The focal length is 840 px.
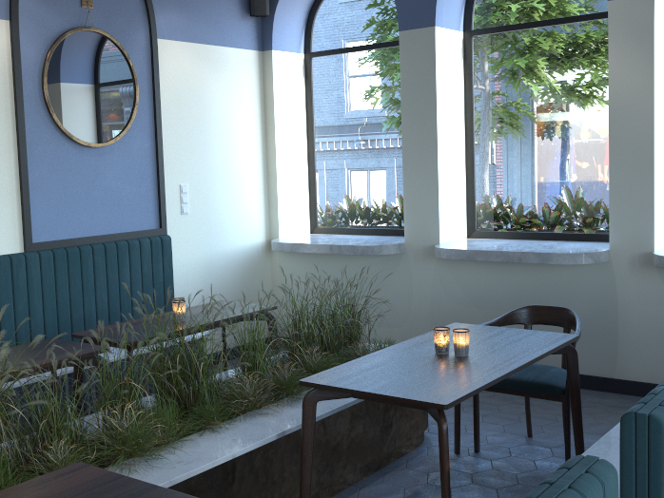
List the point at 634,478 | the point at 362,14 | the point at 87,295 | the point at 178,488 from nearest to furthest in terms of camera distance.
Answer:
the point at 634,478
the point at 178,488
the point at 87,295
the point at 362,14

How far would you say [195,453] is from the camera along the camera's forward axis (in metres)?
3.55

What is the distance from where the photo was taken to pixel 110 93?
6.08 m

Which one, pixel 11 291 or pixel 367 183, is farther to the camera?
pixel 367 183

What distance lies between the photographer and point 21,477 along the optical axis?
3.26 meters

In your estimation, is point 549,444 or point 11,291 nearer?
point 549,444

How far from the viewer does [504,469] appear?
461cm

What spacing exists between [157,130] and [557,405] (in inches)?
139

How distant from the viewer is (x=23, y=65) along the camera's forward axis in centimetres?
548

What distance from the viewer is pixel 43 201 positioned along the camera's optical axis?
5649 mm

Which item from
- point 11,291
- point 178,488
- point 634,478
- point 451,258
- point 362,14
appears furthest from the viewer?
point 362,14

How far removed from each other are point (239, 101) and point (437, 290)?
2.35 metres

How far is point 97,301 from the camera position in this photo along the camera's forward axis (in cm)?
597

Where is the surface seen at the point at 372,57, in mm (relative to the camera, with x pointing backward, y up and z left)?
(-7424, 1686, -353)

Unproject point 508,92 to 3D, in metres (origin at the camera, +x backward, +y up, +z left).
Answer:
(-6.75, 1.24, -1.39)

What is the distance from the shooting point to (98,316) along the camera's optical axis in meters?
5.98

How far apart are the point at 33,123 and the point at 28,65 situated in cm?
39

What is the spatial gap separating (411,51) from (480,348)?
323 centimetres

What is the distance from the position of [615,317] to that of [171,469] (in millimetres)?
3694

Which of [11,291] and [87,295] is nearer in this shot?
[11,291]

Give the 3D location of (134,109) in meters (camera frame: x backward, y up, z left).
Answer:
(-6.25, 1.05, 1.48)

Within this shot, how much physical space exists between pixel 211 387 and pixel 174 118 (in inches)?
125

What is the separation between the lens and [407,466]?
4678 mm
